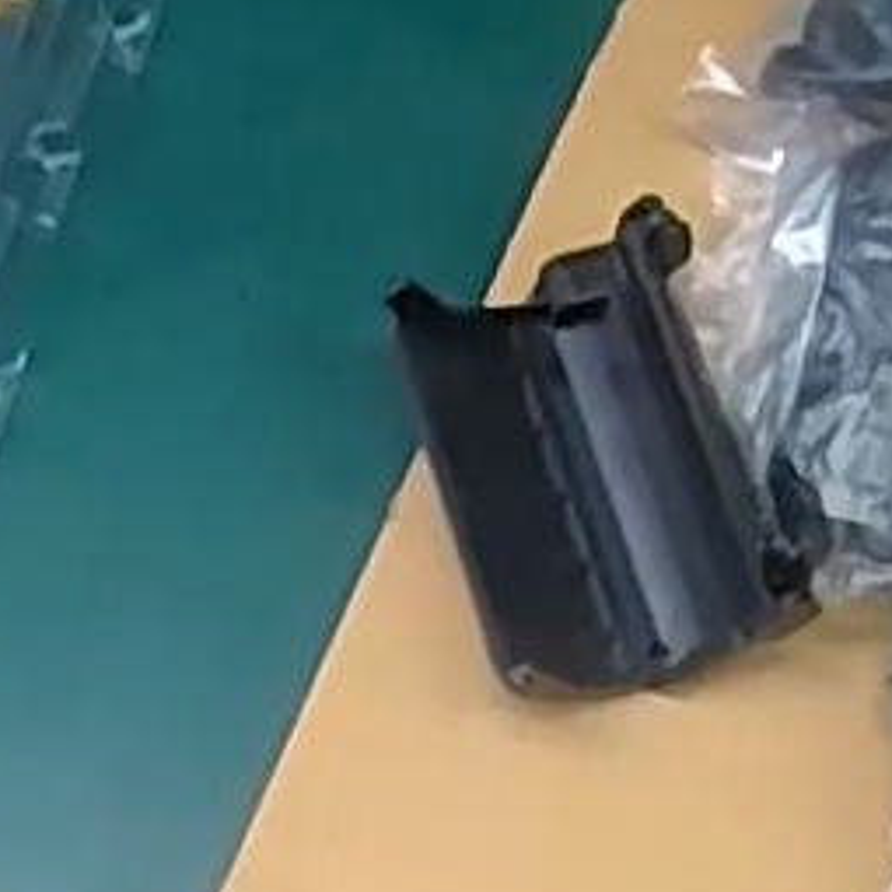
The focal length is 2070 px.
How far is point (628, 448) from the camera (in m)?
0.300
